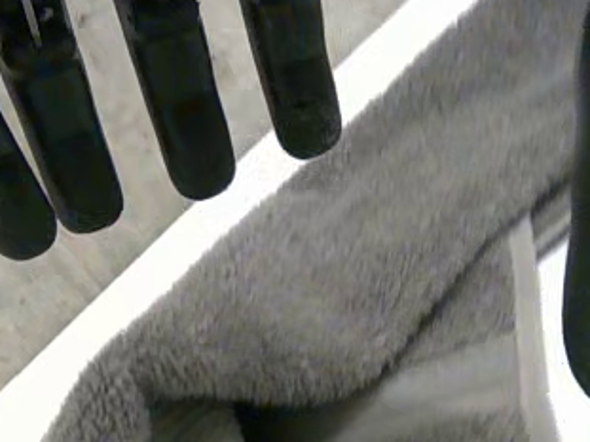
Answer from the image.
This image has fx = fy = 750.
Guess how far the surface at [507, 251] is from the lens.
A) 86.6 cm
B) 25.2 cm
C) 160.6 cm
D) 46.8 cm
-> B
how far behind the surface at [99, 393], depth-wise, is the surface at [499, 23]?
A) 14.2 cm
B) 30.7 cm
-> A
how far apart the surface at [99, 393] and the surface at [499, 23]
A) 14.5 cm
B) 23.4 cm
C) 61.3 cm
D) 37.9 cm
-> B
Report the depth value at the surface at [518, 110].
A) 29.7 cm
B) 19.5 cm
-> A
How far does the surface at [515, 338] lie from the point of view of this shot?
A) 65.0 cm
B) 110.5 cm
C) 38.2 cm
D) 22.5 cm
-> D
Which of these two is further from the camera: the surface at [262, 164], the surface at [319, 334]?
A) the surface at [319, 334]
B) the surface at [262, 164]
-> B
